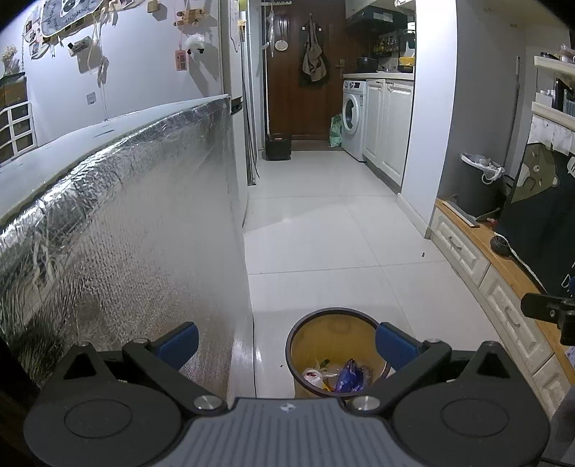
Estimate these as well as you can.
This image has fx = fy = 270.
(1) The white tiled floor at 323,230 or point 70,185: which one is nearer the camera?
Solution: Point 70,185.
(2) Pick the farther one: the round yellow plastic wastebasket at 332,325 or point 176,217.
Solution: The round yellow plastic wastebasket at 332,325.
(3) Now determine: point 366,55 or point 448,169, which is farther from the camera?
Solution: Point 366,55.
